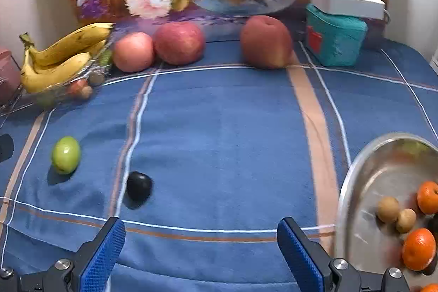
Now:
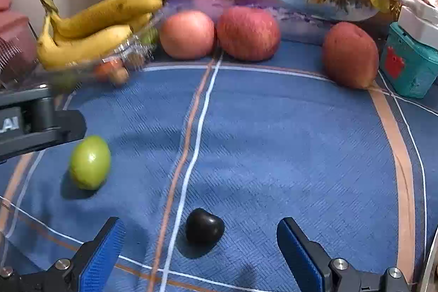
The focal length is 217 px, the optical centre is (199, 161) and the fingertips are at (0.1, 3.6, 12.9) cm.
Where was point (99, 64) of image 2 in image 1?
[68, 84]
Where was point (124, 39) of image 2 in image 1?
[85, 64]
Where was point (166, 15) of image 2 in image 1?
[117, 39]
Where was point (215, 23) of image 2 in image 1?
[153, 39]
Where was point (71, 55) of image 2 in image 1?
[48, 80]
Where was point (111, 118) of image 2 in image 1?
[81, 123]
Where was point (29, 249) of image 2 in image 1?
[25, 227]
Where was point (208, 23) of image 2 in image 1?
[147, 41]
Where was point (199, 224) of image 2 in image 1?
[133, 181]
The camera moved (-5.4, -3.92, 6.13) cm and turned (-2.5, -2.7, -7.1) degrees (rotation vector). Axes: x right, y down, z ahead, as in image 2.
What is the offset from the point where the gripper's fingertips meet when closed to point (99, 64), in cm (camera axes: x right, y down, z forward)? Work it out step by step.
Match in image 1: (68, 84)
Lens distortion: too large to triangulate
Estimated depth: about 23.3 cm
Right of the camera: about -12.7 cm
Down from the camera: about -12.3 cm
From the fingertips = (right, down, depth) - fingertips = (-12.7, -12.3, 23.3) - (0.1, 3.6, 12.9) = (-12.8, -15.9, 10.4) cm
If I closed now, would that point be between the fingertips? no
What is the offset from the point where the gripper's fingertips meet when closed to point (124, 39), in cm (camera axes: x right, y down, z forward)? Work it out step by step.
Match in image 1: (85, 64)
Lens distortion: too large to triangulate
Estimated depth: about 21.6 cm
Right of the camera: about -8.9 cm
Down from the camera: about -14.4 cm
From the fingertips = (right, down, depth) - fingertips = (-8.9, -14.4, 21.6) - (0.1, 3.6, 12.9) = (-9.0, -18.0, 8.7) cm
If I closed now, would that point be between the fingertips? no
